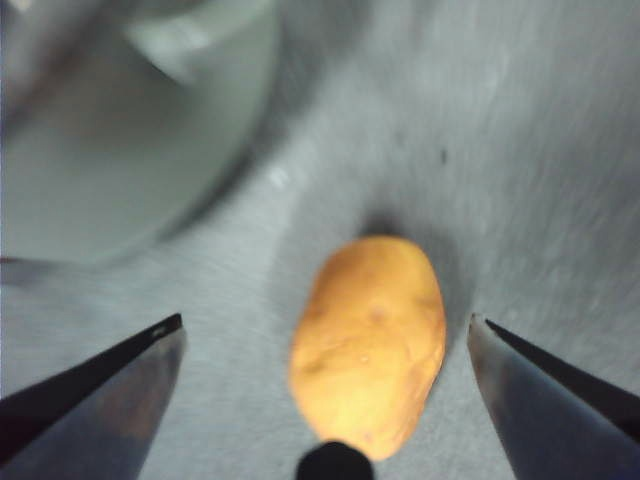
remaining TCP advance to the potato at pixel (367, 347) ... 2.5 cm
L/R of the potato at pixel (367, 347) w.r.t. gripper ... right
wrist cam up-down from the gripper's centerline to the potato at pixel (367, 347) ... 2.5 cm down
